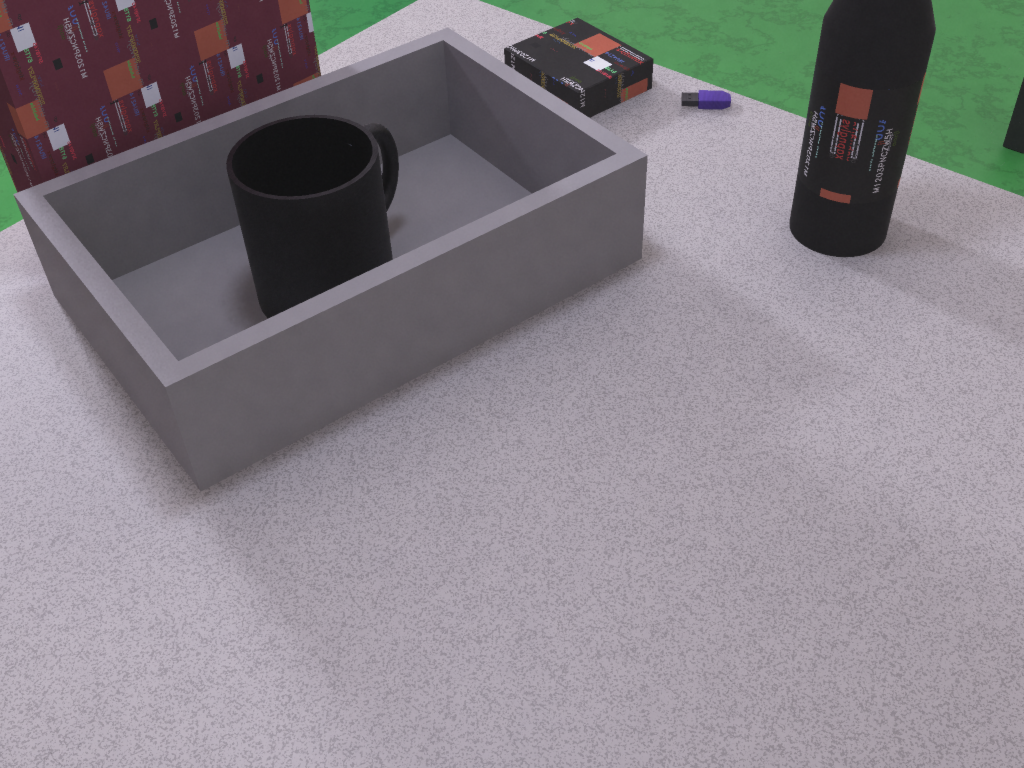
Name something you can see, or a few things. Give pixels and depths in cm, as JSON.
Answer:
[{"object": "plug", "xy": [707, 99], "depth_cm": 83.2}, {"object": "mug", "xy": [318, 225], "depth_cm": 61.9}]

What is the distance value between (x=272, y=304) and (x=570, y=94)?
0.28 meters

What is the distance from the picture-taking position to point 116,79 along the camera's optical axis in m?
0.67

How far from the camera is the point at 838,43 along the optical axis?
62.6cm

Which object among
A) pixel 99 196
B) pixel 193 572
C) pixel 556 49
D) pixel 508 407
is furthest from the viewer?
pixel 556 49

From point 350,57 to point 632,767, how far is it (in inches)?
24.44

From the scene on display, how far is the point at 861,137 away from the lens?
0.65 meters

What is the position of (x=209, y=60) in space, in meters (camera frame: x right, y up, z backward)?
(-0.186, 0.198, -0.713)

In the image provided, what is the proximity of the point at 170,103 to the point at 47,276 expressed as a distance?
0.420 feet

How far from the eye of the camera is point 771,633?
522 mm

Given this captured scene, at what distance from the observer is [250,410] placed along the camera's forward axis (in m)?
0.58

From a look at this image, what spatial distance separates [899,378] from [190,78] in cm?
45.4

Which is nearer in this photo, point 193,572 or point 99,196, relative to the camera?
point 193,572

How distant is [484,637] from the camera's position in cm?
52.6

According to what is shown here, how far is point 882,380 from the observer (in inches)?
24.98

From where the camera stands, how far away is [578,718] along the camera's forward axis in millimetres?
495

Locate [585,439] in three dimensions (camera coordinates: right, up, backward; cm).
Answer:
(3.9, -2.9, -61.0)

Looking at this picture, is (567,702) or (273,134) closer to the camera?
(567,702)
